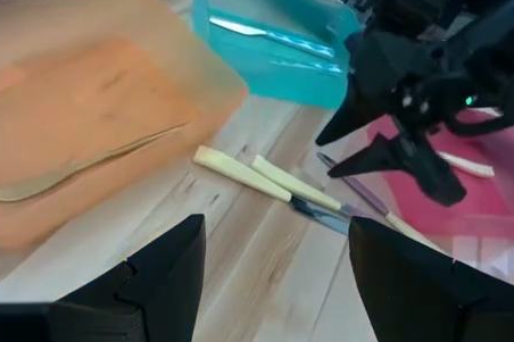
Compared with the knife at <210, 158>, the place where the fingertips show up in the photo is lower.
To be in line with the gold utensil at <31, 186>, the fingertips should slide 7 inches left.
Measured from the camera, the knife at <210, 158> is 15 inches away.
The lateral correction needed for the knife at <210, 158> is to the left.
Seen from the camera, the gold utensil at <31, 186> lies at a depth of 11 inches.
